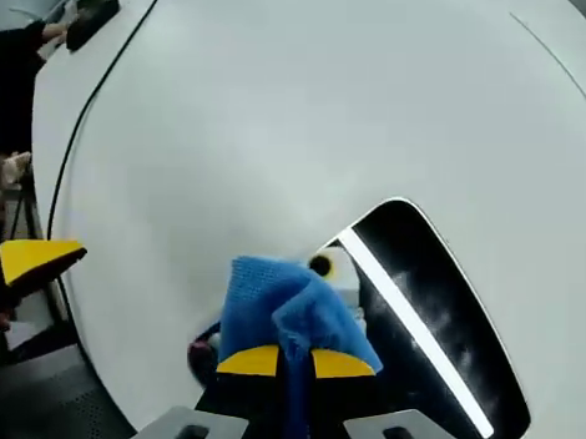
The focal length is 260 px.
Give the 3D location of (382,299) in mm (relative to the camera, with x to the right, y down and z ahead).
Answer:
(47, 42, 130)

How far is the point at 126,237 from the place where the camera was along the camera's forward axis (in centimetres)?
15.7

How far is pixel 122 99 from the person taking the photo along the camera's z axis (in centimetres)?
18.3

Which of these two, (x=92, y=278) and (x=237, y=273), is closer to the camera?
(x=237, y=273)

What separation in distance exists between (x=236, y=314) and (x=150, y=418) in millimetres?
131

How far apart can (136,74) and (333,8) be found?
0.190m

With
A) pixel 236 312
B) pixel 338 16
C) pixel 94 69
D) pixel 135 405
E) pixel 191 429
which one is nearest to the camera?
pixel 191 429

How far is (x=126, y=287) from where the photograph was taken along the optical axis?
151 millimetres

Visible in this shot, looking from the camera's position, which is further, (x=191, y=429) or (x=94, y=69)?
(x=94, y=69)

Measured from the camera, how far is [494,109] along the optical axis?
0.148 metres

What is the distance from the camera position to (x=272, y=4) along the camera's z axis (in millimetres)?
187

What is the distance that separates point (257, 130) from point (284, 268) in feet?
0.305

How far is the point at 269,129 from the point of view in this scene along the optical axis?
6.28 inches

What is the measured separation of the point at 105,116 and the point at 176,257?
158mm

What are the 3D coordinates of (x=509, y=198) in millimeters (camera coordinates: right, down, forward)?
(149, -16, 136)

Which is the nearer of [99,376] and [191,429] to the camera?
[191,429]

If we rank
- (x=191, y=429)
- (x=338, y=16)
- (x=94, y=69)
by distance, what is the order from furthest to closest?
(x=94, y=69) > (x=338, y=16) > (x=191, y=429)

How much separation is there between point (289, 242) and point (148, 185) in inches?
4.16

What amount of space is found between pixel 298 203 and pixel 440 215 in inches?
3.34

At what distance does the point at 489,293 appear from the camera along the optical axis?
126mm

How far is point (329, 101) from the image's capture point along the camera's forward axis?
159 mm

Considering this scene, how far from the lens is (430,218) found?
0.139 m

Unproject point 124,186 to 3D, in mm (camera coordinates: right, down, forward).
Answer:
(-124, -26, 165)
